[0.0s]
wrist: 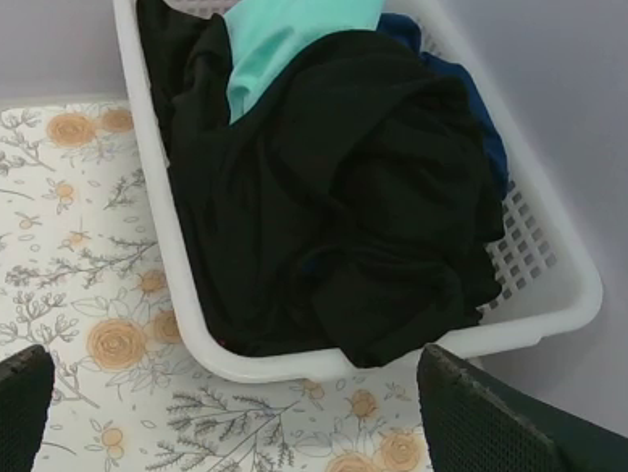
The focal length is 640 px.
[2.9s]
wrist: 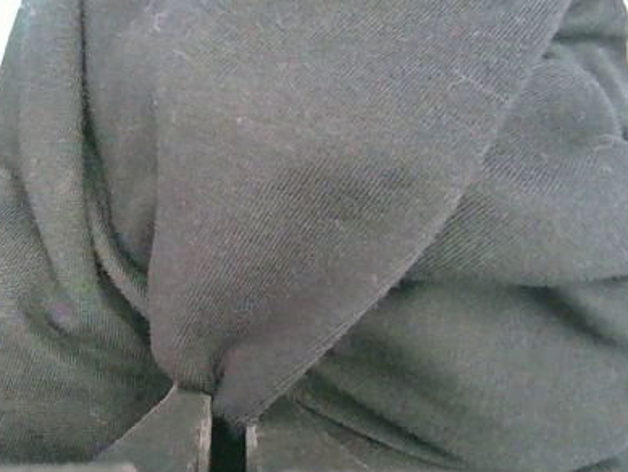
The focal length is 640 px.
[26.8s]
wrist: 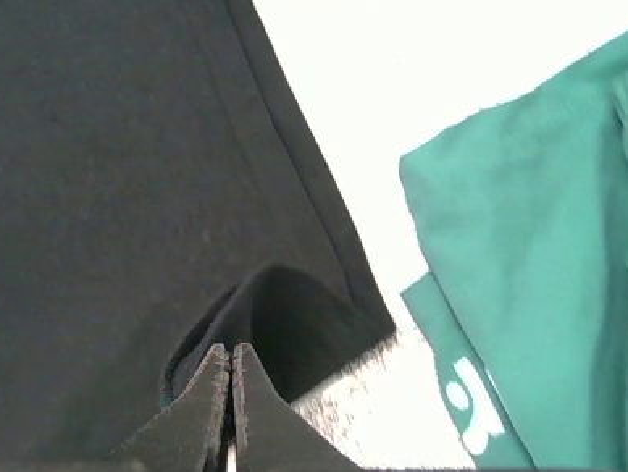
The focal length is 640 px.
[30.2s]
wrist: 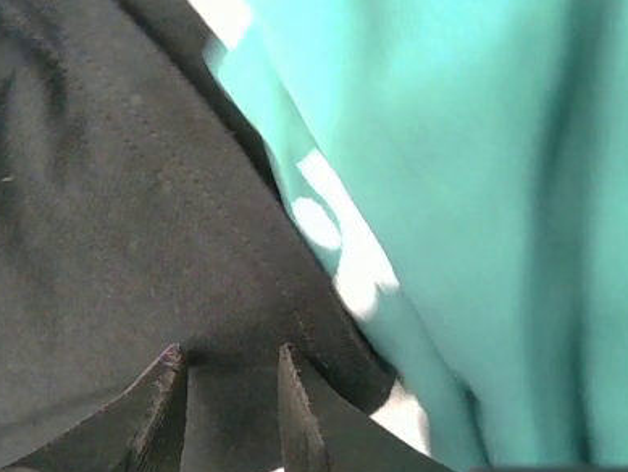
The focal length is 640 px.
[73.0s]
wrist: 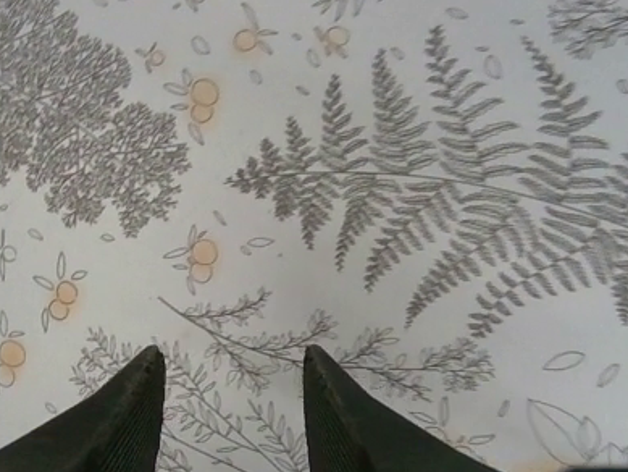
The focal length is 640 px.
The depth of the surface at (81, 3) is 25.0 centimeters.
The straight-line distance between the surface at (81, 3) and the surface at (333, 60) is 10.6 centimeters.
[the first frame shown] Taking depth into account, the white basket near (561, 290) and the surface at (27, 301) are 35.5 centimeters apart.
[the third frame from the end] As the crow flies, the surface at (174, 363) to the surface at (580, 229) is 15.9 centimeters.
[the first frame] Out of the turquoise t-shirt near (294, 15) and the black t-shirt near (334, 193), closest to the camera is the black t-shirt.
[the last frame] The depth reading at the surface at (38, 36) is 25.3 centimeters.
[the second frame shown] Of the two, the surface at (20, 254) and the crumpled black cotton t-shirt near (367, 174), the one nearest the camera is the crumpled black cotton t-shirt near (367, 174).
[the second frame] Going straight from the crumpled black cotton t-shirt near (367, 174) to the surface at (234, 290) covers 2.7 centimeters.
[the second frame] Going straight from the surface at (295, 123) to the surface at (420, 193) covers 2.1 centimeters.
